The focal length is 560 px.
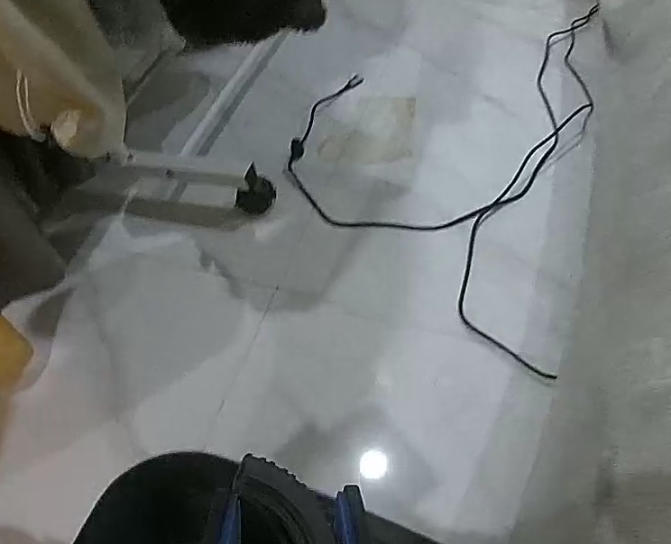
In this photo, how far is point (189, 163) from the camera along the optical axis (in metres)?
0.68

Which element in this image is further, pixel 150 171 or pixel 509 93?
pixel 509 93

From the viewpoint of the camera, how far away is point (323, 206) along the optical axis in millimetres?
684

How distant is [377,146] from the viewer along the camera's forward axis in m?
0.73

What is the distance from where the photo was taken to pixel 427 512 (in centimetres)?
46.8

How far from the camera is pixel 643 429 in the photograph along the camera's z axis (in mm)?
181

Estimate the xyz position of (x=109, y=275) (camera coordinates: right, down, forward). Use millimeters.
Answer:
(-289, -2, 673)

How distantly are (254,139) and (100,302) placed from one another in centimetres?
31.2

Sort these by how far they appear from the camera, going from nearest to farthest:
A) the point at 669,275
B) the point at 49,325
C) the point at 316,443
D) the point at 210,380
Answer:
1. the point at 669,275
2. the point at 316,443
3. the point at 210,380
4. the point at 49,325

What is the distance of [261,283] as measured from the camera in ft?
2.08

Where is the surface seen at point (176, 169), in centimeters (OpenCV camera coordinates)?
(-19.8, -13.4, 67.9)

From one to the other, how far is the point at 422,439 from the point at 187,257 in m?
0.36

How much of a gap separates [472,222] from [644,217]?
362 mm

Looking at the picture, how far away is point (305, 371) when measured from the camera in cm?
56.4

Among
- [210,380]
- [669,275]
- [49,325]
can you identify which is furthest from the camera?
[49,325]

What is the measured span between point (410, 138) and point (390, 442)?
0.41 m

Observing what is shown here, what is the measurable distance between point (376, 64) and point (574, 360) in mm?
624

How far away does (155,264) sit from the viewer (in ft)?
2.21

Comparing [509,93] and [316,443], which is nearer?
[316,443]

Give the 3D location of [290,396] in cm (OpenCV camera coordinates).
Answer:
(-4.5, 12.6, 55.0)

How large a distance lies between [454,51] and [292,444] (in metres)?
0.66

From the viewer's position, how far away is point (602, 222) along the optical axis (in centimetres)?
40.7

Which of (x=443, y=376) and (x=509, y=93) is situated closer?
(x=443, y=376)
